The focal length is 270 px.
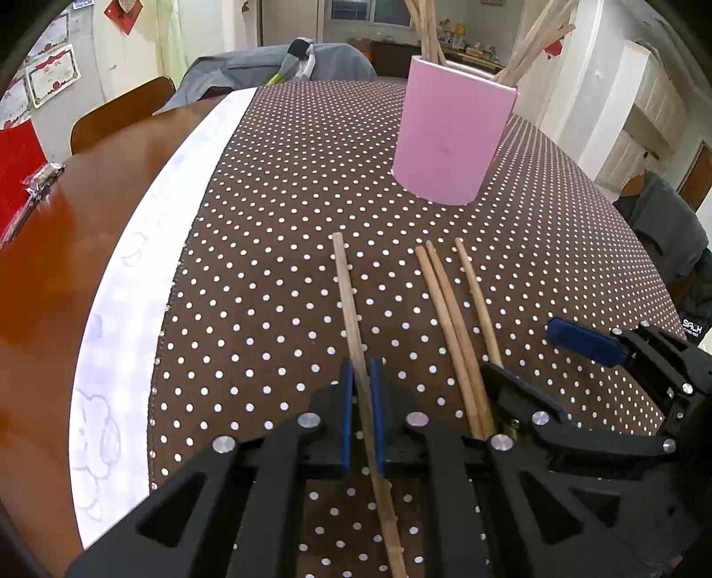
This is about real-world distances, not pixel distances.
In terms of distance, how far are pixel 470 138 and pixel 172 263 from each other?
0.741ft

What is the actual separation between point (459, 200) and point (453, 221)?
0.086ft

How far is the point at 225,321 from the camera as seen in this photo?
5.43 inches

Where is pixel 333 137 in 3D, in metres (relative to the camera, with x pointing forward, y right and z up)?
(0.263, -0.028, 0.176)

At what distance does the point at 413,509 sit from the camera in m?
0.095

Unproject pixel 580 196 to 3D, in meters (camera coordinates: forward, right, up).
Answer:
(0.277, 0.321, 0.146)

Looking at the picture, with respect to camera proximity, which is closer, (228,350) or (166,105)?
(228,350)

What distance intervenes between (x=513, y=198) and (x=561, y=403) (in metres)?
0.201

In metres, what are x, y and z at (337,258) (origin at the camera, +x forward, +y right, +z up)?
(0.166, -0.013, 0.023)

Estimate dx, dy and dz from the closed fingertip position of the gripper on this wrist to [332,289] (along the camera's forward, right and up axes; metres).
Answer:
(0.025, -0.015, 0.039)

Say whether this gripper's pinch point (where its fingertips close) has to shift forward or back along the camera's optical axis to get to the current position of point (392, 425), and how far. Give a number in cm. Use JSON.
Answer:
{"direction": "back", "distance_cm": 5.2}

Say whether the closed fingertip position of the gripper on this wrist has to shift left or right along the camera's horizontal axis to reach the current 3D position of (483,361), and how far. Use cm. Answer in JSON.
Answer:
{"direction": "right", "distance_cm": 6.9}

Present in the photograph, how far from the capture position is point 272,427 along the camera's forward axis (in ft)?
0.365

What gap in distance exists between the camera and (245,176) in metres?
0.212

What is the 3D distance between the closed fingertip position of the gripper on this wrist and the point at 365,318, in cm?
2.9

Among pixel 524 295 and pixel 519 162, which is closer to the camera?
pixel 524 295

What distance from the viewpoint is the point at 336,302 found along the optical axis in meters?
0.151

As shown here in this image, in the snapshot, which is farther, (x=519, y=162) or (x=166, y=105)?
(x=166, y=105)

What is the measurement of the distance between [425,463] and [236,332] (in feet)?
0.372

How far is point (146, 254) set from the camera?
0.519ft

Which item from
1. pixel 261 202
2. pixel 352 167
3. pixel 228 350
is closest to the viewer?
pixel 228 350

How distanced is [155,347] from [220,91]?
2.068ft

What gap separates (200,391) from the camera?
116 mm

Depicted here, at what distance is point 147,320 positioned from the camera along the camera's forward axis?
5.18 inches

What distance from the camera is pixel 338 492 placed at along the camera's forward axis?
0.098 meters

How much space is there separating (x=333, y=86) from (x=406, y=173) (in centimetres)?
35.9

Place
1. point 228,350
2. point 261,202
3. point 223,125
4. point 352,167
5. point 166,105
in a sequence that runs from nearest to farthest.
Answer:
point 228,350, point 261,202, point 352,167, point 223,125, point 166,105
